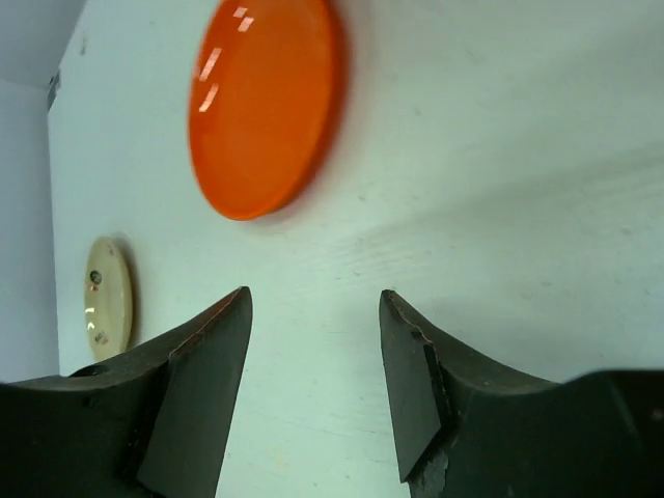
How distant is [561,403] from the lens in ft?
0.126

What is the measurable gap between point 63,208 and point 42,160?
0.155 m

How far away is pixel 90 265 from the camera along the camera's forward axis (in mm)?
510

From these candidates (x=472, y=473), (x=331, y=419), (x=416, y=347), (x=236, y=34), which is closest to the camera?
(x=472, y=473)

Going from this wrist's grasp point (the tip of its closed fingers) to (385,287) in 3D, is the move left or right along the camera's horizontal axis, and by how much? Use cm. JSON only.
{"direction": "right", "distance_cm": 3.2}

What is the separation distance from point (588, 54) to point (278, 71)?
0.168 metres

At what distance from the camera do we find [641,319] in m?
0.123

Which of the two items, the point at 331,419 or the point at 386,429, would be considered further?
the point at 331,419

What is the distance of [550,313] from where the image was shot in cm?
14.1

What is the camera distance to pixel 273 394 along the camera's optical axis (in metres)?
0.258

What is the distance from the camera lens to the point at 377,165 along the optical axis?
199 mm

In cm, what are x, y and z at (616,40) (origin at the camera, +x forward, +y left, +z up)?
(12.9, -9.1, 6.9)

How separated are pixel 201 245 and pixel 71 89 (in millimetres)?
543

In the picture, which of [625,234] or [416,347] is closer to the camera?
[416,347]

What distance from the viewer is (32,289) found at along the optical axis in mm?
731

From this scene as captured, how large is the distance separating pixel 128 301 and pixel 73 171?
352 mm

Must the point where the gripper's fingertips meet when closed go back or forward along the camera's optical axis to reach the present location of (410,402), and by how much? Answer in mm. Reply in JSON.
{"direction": "back", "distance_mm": 56}

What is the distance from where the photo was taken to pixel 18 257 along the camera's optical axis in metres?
0.723

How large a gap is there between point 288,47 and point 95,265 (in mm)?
400

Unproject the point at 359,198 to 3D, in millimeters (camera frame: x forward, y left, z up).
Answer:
(207, -14, 29)

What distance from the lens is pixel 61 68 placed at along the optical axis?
0.723 m

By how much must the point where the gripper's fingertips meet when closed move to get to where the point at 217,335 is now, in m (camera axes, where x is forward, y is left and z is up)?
(-0.044, 0.024, -0.004)

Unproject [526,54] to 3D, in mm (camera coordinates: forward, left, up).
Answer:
(148, -72, 74)

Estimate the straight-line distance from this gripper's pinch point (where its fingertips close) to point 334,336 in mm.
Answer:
75

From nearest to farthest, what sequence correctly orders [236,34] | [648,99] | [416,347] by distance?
1. [416,347]
2. [648,99]
3. [236,34]

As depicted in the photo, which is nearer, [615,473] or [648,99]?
[615,473]

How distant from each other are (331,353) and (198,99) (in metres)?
0.206
